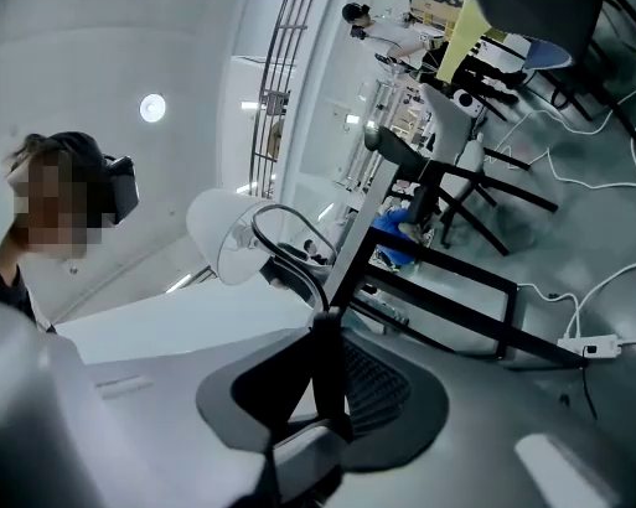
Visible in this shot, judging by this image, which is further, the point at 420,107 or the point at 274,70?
the point at 274,70

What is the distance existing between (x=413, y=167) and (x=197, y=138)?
4871mm

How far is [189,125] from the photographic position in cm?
334.9

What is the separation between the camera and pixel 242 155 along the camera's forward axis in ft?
17.44

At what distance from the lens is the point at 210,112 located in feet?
10.89

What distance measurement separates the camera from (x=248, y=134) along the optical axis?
5.03 meters

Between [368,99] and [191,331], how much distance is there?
3919 mm

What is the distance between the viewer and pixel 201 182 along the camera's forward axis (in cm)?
456.3

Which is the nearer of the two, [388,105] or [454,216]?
[454,216]

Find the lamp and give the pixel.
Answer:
(227, 237)

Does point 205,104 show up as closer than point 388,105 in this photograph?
No

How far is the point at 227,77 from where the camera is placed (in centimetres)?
286.0

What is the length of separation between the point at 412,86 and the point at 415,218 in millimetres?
2222

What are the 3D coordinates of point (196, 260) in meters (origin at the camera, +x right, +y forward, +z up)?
(-4.648, 6.604, -0.319)

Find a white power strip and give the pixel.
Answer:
[591,347]

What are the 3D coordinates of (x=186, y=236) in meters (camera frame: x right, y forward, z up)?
(-4.357, 5.574, 0.528)

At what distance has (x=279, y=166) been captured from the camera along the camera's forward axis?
332.4 cm

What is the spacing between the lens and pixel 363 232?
0.594ft

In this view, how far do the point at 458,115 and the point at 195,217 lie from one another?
1.00 metres
